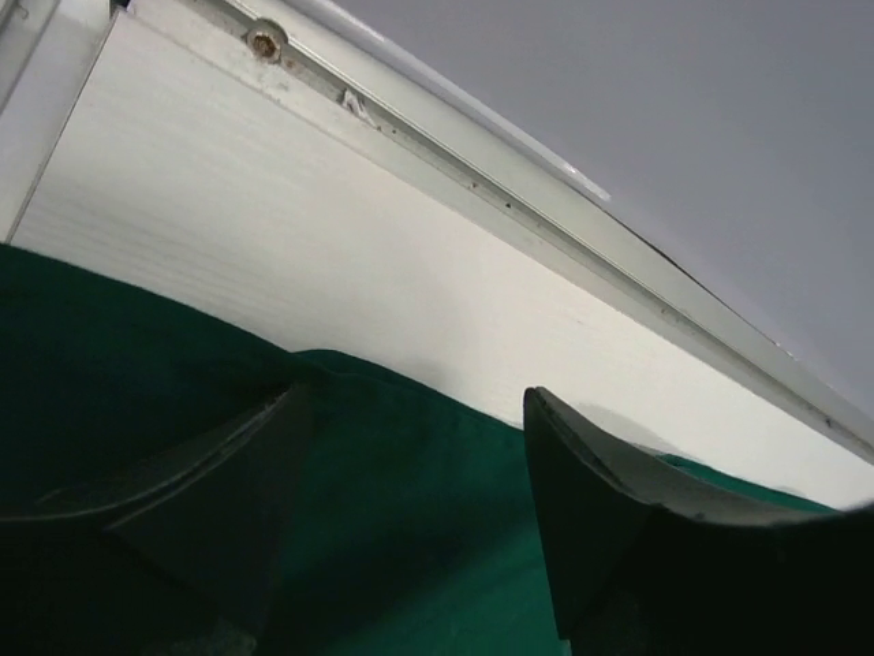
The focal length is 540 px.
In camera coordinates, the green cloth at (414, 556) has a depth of 17.1 centimetres.
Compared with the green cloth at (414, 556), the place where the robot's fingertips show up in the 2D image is higher.
